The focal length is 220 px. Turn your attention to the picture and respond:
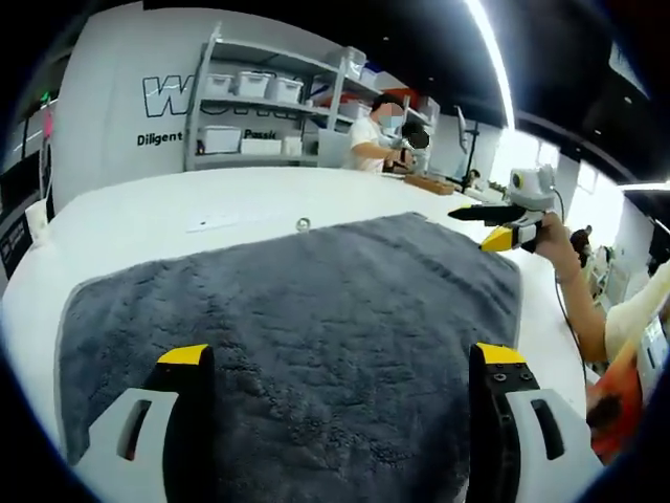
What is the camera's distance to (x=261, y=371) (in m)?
0.126

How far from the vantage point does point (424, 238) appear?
411 mm

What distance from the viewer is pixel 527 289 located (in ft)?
0.983

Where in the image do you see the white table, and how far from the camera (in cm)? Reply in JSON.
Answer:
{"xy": [156, 209], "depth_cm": 33.6}

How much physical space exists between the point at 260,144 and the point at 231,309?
2320mm

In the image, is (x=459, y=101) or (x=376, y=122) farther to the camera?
(x=459, y=101)

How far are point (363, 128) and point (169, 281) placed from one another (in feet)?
4.893

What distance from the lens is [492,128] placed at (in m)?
3.868

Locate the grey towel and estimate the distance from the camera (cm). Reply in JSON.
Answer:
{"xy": [304, 325], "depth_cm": 17.4}

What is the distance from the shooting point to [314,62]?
1.722 metres

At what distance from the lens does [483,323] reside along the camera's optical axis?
8.09 inches

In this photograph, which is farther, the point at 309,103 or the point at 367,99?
the point at 367,99

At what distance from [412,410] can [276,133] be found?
2.978 m

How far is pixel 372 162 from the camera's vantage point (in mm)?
1414

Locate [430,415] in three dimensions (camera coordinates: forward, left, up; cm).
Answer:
(11.0, -6.2, -11.1)

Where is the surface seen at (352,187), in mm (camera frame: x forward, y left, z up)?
(763, -45, 227)

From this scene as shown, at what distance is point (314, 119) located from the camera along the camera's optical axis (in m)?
2.674

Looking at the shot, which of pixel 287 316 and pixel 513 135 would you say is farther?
pixel 513 135

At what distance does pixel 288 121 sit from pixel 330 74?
822 millimetres
